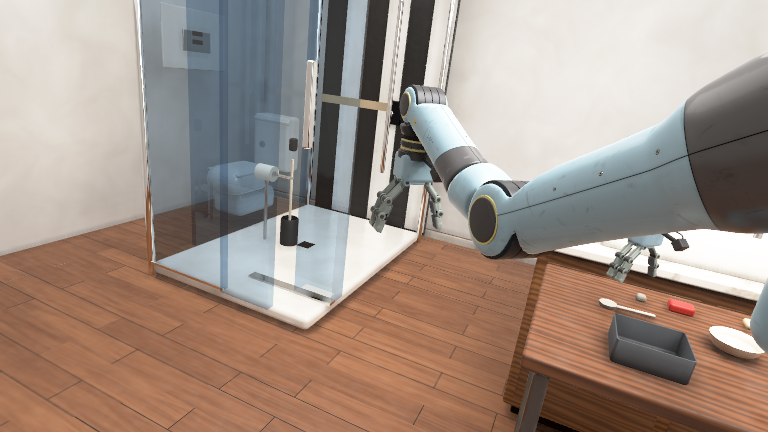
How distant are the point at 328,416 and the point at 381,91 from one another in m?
2.730

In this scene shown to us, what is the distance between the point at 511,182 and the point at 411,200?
3.361 m

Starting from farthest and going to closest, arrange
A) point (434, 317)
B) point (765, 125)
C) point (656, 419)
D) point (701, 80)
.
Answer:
point (701, 80), point (434, 317), point (656, 419), point (765, 125)

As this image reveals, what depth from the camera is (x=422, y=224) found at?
3.731m

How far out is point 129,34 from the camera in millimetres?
3151

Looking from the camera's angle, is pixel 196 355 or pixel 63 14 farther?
pixel 63 14

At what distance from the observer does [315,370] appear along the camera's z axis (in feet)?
6.716

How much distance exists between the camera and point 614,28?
316.2cm

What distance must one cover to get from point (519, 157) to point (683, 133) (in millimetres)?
3526

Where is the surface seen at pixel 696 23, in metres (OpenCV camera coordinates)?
(2.133, -1.314, 2.960)

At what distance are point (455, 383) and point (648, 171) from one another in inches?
76.67

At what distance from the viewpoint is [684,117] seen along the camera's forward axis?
0.953 ft

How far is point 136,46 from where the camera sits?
90.38 inches

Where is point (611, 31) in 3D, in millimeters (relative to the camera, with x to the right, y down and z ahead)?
(1664, -1350, 3174)

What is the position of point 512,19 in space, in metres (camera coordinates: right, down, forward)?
(1.015, -1.553, 3.428)

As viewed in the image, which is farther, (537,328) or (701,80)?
(701,80)

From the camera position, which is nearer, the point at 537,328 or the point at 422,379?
the point at 537,328

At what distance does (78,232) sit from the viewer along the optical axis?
123.88 inches

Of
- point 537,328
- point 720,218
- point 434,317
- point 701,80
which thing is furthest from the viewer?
point 701,80

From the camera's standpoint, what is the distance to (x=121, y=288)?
99.76 inches

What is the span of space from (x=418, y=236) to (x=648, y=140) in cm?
344.3

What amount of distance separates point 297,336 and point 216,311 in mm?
508

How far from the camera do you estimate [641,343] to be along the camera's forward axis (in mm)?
1033
